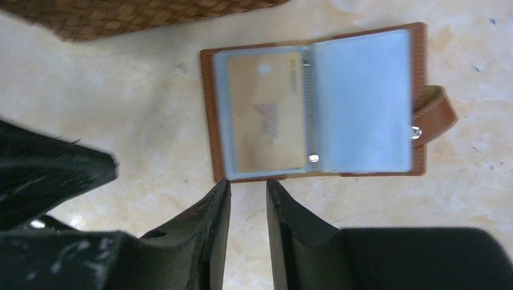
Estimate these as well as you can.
Operator: which way from the jaws is the card holder located at x=310, y=103 in the image, right or left?
Robot: Right
Operator: Can you tell me which way the gripper should slide sideways to line up with the gold card?
Robot: Right
Operator: Would a 4.2 centimeters advance along the gripper axis leave the fingertips short of the level of the card holder located at x=310, y=103?
Robot: Yes
